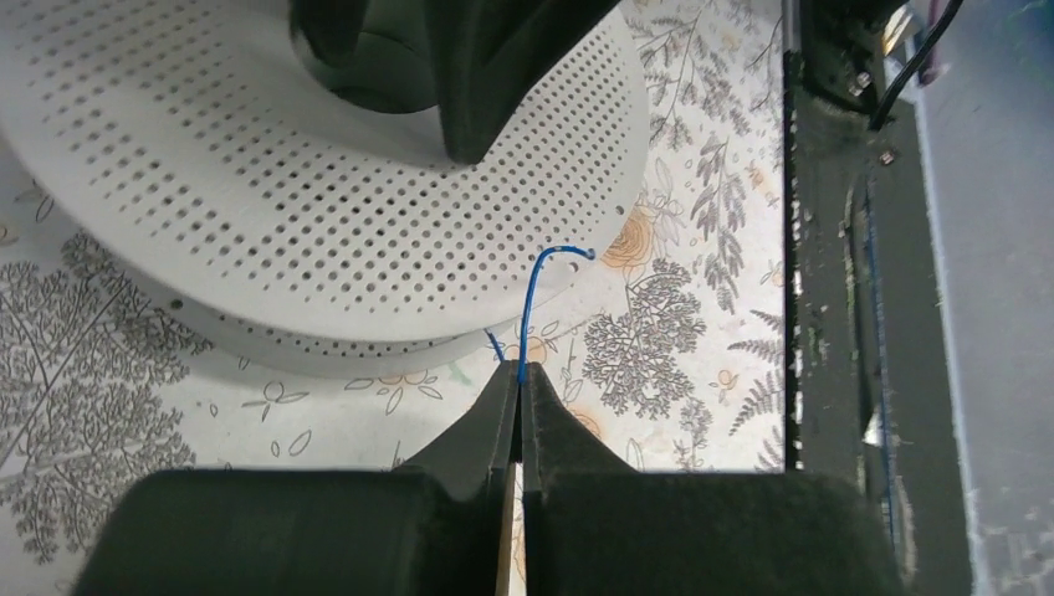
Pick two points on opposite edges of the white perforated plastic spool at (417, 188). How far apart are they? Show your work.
Real size ≈ 16.7 cm
Endpoints: (45, 188), (638, 188)
Size in pixels = 638 − 45 = 593 px
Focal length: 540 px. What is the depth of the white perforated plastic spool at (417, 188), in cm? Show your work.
Distance from the camera = focal length × real size / size in pixels = 540 × 16.7 / 593 = 15.2 cm
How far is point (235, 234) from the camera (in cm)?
13.7
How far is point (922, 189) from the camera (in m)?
0.371
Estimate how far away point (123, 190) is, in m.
0.130
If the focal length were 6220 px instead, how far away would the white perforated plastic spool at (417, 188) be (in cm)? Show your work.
Distance from the camera = focal length × real size / size in pixels = 6220 × 16.7 / 593 = 175.2 cm
